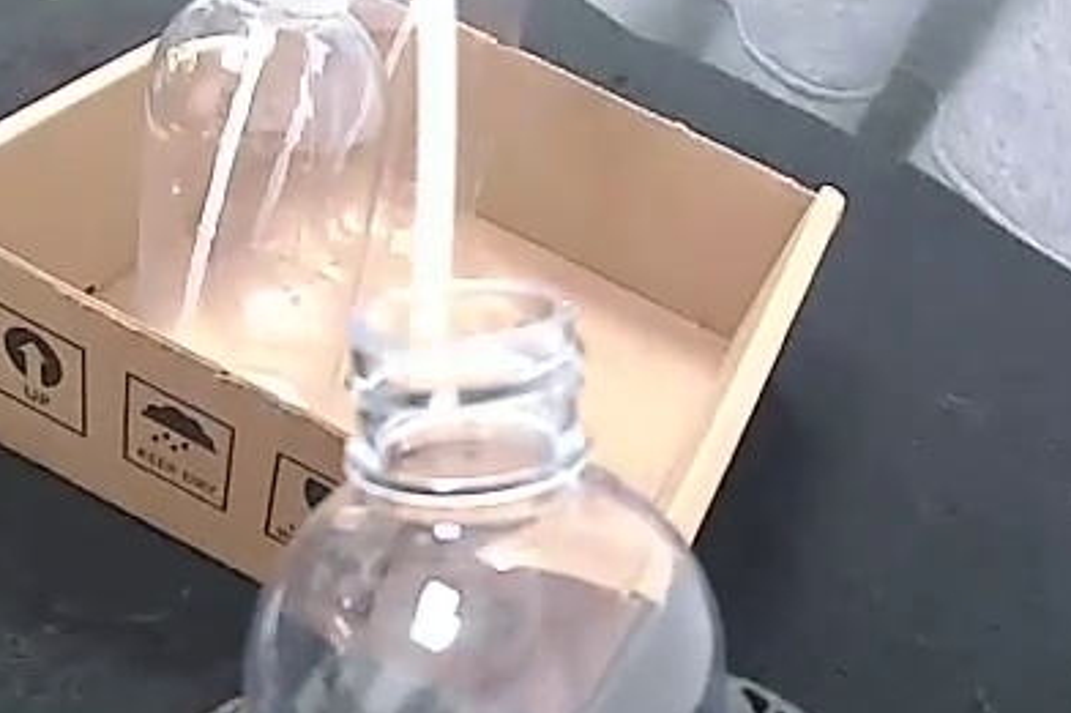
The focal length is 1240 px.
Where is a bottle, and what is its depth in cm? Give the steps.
Location: (266, 80)
Endpoints: (146, 120), (377, 140)
Apparent span = √((377 − 146)² + (140 − 120)²) = 232 px
True span ≈ 4.0 cm
Depth = focal length × true span ÷ apparent span = 1240 × 4.0 ÷ 232 = 21.4 cm
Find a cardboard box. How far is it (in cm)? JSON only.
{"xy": [678, 244], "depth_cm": 31.9}
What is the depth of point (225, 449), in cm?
22.0
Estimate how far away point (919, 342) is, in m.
0.350
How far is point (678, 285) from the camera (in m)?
0.326
